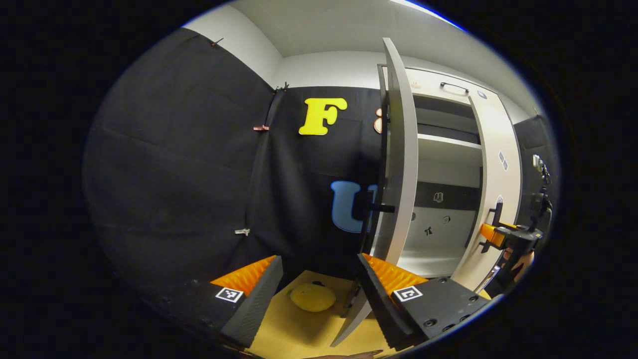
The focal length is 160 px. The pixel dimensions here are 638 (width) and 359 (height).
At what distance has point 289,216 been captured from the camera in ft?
3.096

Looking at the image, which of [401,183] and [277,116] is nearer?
[401,183]

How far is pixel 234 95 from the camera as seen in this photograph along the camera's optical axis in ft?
2.257

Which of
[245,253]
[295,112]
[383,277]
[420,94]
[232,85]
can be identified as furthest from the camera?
[295,112]

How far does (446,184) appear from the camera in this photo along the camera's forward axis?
53.1 centimetres

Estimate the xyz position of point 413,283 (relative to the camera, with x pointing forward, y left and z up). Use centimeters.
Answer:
(7.1, -6.4, -7.7)

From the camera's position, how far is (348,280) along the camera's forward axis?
0.808 m

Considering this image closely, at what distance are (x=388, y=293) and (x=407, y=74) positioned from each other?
64.0 centimetres

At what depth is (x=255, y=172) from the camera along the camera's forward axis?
934mm

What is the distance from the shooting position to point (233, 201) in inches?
31.00

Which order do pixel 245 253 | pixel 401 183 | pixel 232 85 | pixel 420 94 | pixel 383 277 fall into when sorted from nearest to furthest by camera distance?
pixel 383 277 < pixel 401 183 < pixel 420 94 < pixel 232 85 < pixel 245 253

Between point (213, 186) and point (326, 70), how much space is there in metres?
1.307

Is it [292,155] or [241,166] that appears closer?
[241,166]

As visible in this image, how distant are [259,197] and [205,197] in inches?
14.44

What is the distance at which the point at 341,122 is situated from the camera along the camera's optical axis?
929 mm

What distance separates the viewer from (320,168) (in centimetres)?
93.5

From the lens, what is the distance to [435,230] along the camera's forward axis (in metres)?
0.535

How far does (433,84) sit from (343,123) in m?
0.643

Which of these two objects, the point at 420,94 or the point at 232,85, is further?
the point at 232,85

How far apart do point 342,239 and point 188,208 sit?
83.5 cm

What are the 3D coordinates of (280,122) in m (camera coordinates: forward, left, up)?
(1.008, 0.259, 0.467)

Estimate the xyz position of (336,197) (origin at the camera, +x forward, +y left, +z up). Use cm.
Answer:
(90.2, -10.7, -10.1)

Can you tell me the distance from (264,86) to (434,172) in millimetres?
1217
